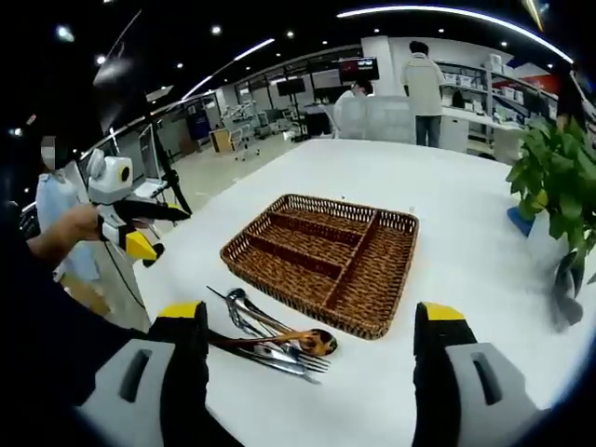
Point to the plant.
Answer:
[555, 177]

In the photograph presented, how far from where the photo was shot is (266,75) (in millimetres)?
4754

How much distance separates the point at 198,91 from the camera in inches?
185.48

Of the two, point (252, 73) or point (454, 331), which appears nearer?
point (454, 331)

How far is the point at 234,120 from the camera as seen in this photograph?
4.243 m

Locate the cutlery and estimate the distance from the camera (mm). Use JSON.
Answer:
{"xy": [276, 339], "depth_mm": 255}

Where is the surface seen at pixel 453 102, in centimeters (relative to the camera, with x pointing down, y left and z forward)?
(-245.0, -311.2, 279.8)

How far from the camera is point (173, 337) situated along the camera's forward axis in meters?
0.059

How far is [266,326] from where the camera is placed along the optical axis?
0.946 feet

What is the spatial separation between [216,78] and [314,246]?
661.0cm

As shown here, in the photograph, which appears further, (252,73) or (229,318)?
(252,73)

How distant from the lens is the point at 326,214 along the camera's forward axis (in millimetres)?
496

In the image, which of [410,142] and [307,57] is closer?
[410,142]

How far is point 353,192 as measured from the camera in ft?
1.894

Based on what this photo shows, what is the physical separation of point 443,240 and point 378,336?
25.8 centimetres

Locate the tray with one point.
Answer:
[327, 261]

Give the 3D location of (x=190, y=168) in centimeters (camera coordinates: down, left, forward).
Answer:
(-128.1, 309.1, 435.1)

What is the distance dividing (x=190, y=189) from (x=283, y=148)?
6.487ft

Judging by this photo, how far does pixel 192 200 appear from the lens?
2629 millimetres

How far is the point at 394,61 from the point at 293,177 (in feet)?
16.500
